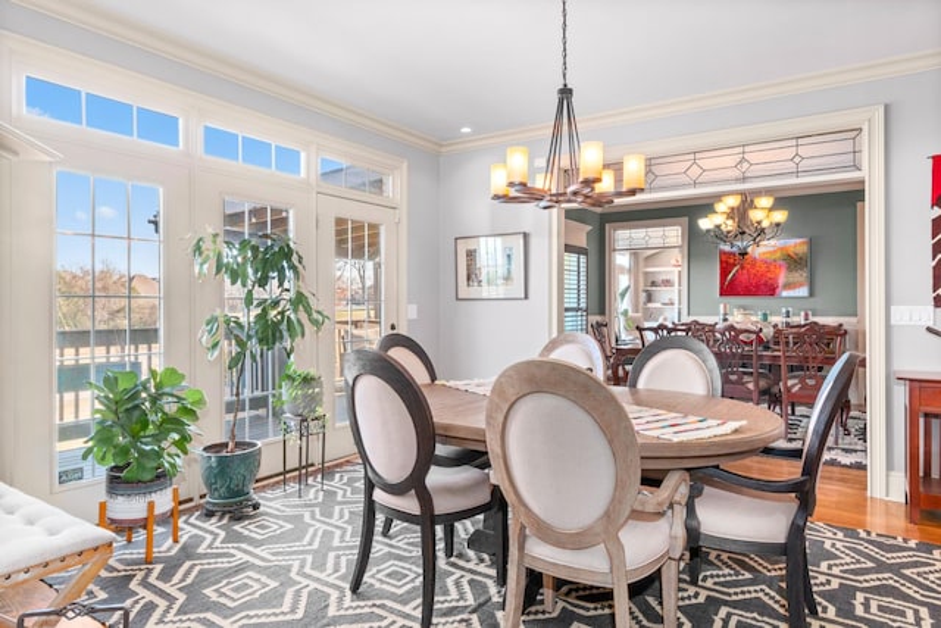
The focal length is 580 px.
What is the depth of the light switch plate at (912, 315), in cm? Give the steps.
Edges: (889, 316), (934, 315)
True span ≈ 27.0 cm
Span in the image = √((934 - 889)² + (316 - 315)²) = 45 px
Distance from the camera = focal length · true span / span in the image = 580 · 27.0 / 45 = 348.0 cm
